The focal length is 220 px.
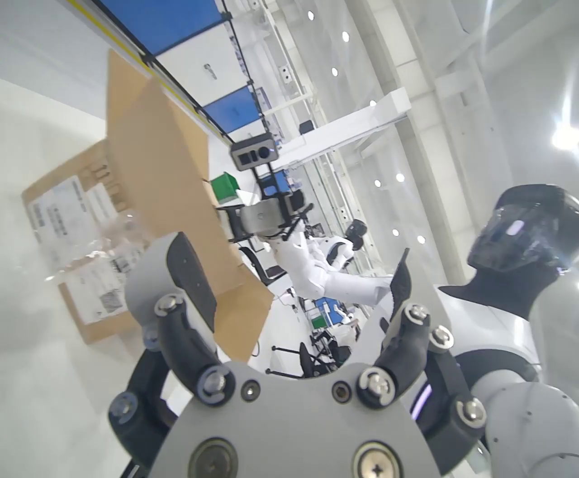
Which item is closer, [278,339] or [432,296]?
[432,296]

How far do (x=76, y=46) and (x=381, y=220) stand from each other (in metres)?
6.629

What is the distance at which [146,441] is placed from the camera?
5.6 cm

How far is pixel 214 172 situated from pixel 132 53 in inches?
61.97

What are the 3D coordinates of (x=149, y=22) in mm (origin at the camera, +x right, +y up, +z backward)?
(-1407, 2085, -1882)

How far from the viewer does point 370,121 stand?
4915 mm

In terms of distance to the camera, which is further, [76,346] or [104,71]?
[104,71]

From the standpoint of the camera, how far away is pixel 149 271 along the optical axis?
79 millimetres

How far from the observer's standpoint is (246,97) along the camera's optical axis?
353.1cm

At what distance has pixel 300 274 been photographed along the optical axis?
532 millimetres

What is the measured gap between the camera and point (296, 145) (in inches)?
205.80

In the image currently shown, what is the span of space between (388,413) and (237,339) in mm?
312

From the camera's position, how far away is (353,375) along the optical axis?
0.063 metres

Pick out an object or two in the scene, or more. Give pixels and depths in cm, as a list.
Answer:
- cardboard box (67, 180): 26.5 cm

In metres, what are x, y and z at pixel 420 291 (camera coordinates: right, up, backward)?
(0.053, -0.022, -0.091)

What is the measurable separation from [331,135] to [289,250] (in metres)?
5.317

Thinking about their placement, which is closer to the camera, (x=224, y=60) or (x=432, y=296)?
(x=432, y=296)

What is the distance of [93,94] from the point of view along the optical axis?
4.491ft
